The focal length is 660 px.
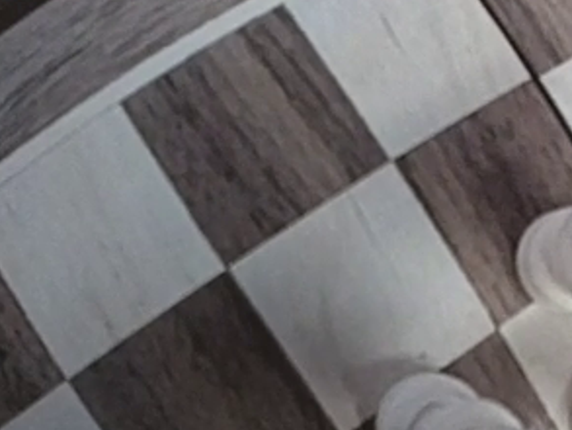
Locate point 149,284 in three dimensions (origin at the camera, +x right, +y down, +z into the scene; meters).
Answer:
(-0.020, 0.010, 0.096)

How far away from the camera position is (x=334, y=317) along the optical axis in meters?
0.096

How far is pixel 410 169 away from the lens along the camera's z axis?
0.100 metres

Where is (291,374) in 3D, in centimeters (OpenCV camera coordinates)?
(0.1, 2.3, 9.5)

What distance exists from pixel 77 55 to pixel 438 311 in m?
0.069

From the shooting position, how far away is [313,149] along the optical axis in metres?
0.099

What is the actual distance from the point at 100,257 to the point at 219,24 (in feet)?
0.131

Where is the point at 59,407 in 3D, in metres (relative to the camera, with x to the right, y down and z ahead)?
(-0.035, 0.028, 0.093)

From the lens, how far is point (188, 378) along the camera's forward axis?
94mm

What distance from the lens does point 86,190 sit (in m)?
0.097

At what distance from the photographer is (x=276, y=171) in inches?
3.89

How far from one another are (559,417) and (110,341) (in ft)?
0.236

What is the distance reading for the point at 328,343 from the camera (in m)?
0.096

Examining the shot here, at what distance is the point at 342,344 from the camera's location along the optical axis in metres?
0.096

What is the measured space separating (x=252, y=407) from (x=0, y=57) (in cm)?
6.9

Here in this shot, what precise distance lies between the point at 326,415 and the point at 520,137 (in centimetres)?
5.3

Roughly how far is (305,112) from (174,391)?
4.6 cm

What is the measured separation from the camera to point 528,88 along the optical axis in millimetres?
102
